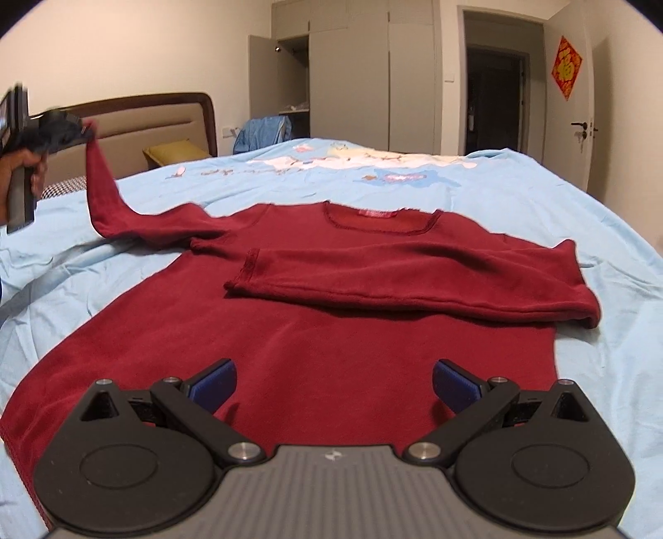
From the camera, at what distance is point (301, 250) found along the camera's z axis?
1.072 feet

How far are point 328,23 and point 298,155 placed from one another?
86.39 inches

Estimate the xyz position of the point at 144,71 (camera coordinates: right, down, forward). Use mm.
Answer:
(-1387, -1573, 1484)

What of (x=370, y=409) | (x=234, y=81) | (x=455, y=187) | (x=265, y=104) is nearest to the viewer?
(x=370, y=409)

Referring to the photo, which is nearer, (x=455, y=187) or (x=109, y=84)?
(x=455, y=187)

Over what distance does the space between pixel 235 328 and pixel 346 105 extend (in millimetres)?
3001

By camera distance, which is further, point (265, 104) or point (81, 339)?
point (265, 104)

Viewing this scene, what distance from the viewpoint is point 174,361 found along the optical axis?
19.8 cm

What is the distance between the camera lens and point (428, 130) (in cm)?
246.5

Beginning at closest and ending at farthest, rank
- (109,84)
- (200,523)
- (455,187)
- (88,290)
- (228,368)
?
(200,523) → (228,368) → (88,290) → (455,187) → (109,84)

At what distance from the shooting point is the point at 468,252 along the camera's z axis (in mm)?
291

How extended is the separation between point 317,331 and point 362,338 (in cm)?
3.4

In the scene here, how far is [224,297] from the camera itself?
278 millimetres

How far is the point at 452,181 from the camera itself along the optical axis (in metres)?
0.702

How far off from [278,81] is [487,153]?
2.619m

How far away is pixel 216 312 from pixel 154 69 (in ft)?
8.010

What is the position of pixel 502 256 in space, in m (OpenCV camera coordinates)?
(0.180, -0.034, 0.296)

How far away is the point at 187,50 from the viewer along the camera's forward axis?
172.5 centimetres

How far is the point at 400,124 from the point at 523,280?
2.773 meters

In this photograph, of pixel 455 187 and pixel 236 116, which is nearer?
pixel 455 187

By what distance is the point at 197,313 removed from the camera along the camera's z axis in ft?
0.825

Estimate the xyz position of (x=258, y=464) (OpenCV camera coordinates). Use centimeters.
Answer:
(-1.6, 3.6, 5.5)
